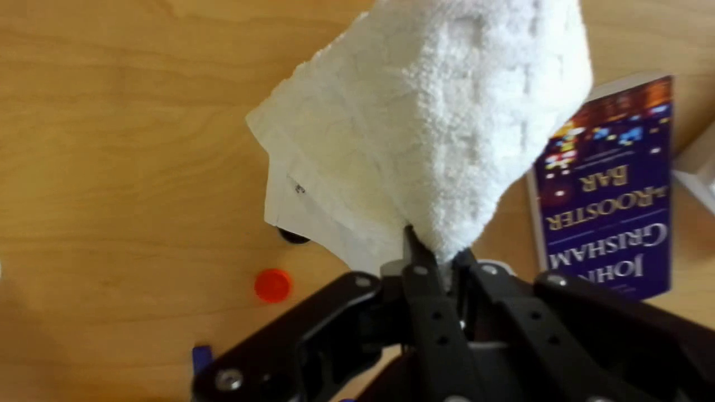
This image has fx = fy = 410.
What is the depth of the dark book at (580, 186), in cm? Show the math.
Physical size ≈ 12.3 cm
Opposite edges: (530, 186), (671, 187)
Size in pixels = sqrt((671 - 530)^2 + (187 - 186)^2) = 141 px
Depth = focal length * physical size / size in pixels = 410 * 12.3 / 141 = 35.8 cm
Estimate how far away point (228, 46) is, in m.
0.293
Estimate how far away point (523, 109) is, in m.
0.139
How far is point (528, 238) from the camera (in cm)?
37.2
